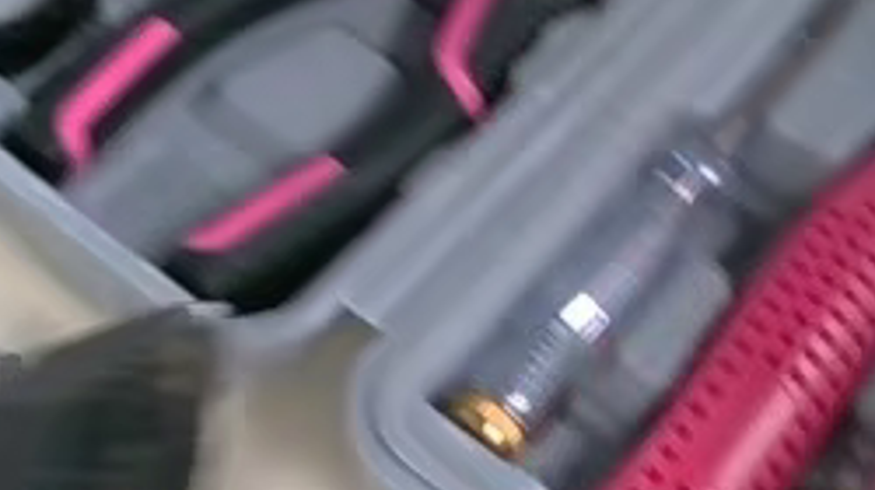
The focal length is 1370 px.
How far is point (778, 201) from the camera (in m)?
0.224
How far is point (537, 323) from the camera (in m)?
0.198
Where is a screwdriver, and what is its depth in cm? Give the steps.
Pixel: (596, 285)
Endpoints: (634, 184), (697, 244)
Span in pixels = √((697 − 634)² + (244 − 184)²) = 87 px
Physical span ≈ 1.4 cm
Depth = focal length × physical span ÷ span in pixels = 1370 × 1.4 ÷ 87 = 22.0 cm
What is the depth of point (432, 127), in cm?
21.1
